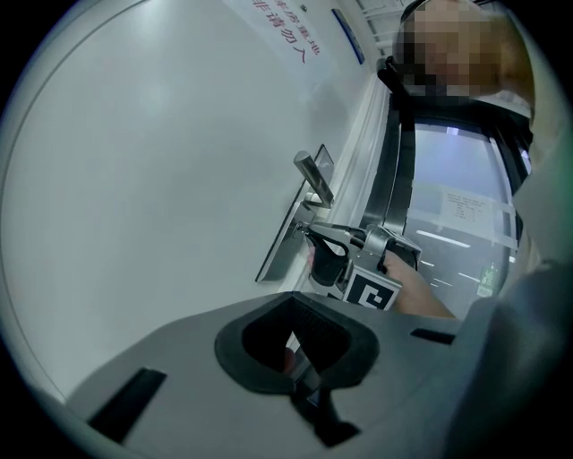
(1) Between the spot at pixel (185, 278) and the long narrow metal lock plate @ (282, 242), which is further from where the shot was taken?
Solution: The long narrow metal lock plate @ (282, 242).
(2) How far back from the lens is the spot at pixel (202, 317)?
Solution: About 6.3 centimetres.
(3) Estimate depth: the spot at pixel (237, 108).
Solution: About 14.1 centimetres.
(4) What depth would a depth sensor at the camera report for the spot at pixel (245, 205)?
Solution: About 19.6 centimetres.
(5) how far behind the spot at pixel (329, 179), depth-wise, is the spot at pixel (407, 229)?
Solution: About 20.2 centimetres.
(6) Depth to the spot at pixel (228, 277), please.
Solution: About 20.4 centimetres.
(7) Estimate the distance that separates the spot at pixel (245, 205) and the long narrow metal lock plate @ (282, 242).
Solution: About 10.3 centimetres.
